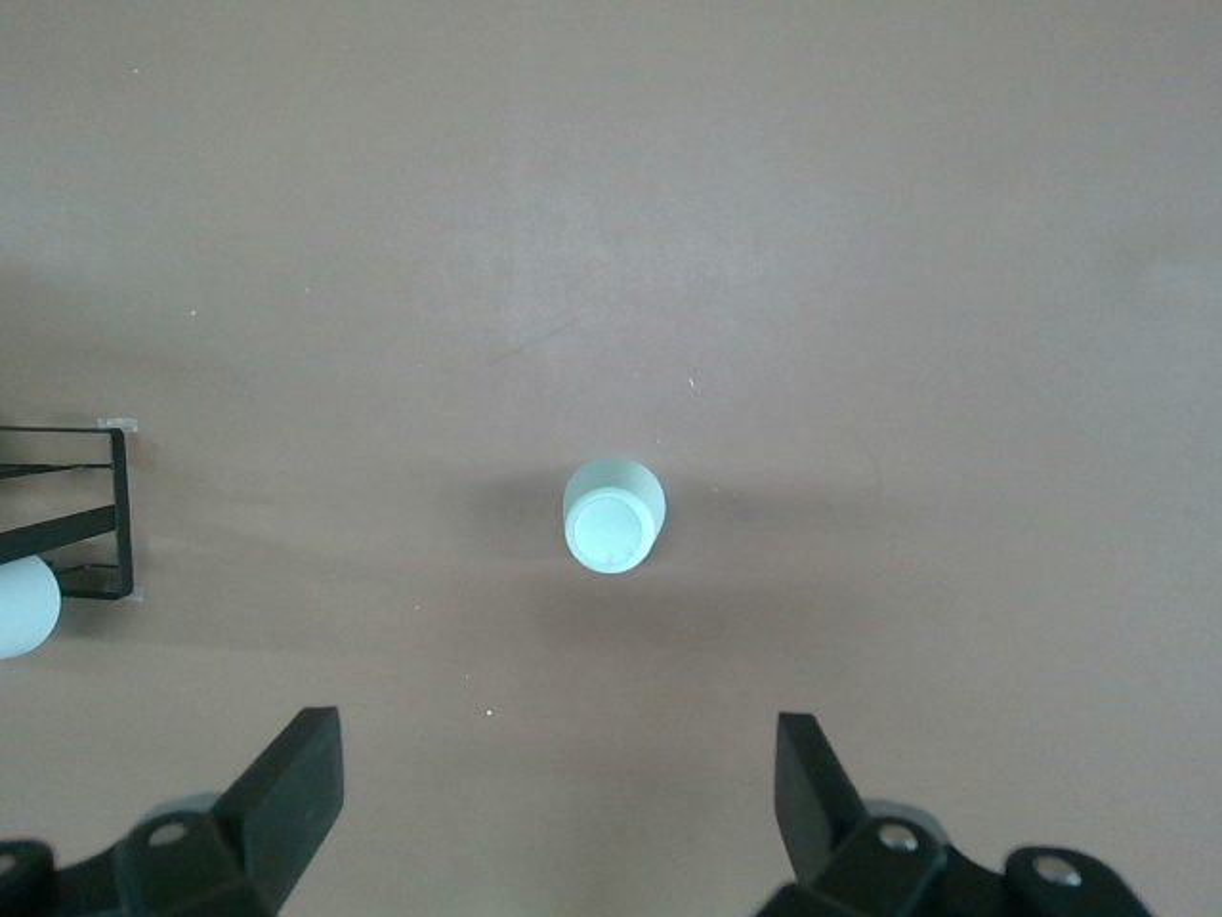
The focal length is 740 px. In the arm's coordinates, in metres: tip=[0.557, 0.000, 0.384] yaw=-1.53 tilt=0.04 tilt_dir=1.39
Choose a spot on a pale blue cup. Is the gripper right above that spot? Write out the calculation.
Pale blue cup: pixel (613, 495)
Spot straight below the gripper: (615, 504)
Error right in the picture ≈ -0.001 m
Error up in the picture ≈ 0.006 m
Picture right, in the arm's axes = (cos(yaw), sin(yaw)) = (cos(-1.53), sin(-1.53)) = (0.041, -0.999)
Picture up, in the arm's axes = (-sin(yaw), cos(yaw)) = (0.999, 0.041)
Move = error right * picture right + error up * picture up = -0.001 * (0.041, -0.999) + 0.006 * (0.999, 0.041) = (0.006, 0.001) m
Target = tip + move = (0.557, 0.000) + (0.006, 0.001) = (0.563, 0.001) m
Length of the move = sqrt(0.006^2 + 0.001^2) = 0.006 m
Lined up (within 0.02 m)? 0.006 < 0.02, so yes
